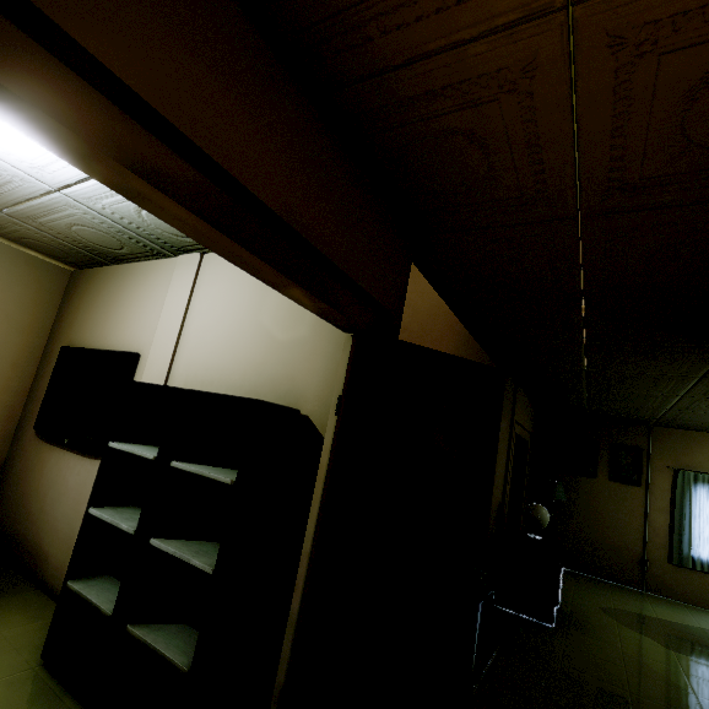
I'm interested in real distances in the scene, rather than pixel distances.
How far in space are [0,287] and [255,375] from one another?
10.6 ft

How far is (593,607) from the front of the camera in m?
5.06

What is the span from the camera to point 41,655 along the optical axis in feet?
7.46

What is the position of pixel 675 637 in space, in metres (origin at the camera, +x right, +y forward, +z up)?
(3.84, 4.51, -3.38)

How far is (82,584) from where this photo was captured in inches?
92.2

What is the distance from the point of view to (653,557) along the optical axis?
647 centimetres

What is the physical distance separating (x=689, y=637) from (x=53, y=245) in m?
8.25

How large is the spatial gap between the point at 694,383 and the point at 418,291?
11.6 feet

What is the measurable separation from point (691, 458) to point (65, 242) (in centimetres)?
933

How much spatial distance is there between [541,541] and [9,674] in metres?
4.95

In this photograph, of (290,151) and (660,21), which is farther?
(290,151)

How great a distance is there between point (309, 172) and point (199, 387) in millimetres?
1827

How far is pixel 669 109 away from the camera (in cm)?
127

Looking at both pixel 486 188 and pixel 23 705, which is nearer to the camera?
pixel 486 188

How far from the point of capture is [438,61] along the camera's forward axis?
128 cm

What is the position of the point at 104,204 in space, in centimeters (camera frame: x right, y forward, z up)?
(-168, 272, 101)

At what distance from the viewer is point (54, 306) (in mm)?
4302

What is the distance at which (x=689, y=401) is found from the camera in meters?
4.80

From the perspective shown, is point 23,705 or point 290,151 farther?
point 23,705

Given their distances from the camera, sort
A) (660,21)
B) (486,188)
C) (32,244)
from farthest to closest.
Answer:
(32,244)
(486,188)
(660,21)

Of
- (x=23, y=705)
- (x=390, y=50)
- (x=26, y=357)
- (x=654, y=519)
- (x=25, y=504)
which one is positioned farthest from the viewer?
(x=654, y=519)

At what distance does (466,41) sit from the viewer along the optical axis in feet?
3.94

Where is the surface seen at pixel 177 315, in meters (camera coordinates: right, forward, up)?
(-1.39, 3.12, 0.30)
